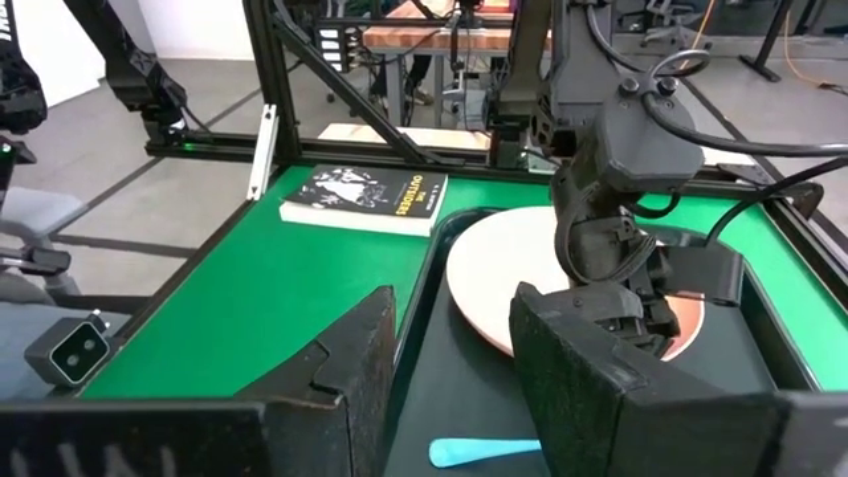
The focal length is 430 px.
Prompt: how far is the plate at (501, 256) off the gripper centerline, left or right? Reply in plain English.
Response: Centering the tool tip on the plate calls for a sideways translation of 3.0 inches to the right.

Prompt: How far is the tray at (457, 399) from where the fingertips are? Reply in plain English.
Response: The separation between the fingertips and the tray measures 10.8 inches.

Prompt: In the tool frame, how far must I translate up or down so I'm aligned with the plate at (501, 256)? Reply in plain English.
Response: For the arm to point straight at the plate at (501, 256), its up/down shift in gripper coordinates is 5.2 inches down.

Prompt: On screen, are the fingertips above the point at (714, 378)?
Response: Yes.

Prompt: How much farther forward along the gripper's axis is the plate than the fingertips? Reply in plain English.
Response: The along-axis distance from the fingertips to the plate works out to 13.4 inches.

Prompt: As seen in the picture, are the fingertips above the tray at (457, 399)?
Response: Yes.

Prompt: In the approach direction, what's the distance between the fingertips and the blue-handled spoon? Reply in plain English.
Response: The gripper's remaining advance to be level with the blue-handled spoon is 5.8 inches.

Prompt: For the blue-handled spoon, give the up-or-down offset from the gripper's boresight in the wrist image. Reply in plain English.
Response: The up/down move of the end effector in its own frame that lines it up with the blue-handled spoon is 8.2 inches down.

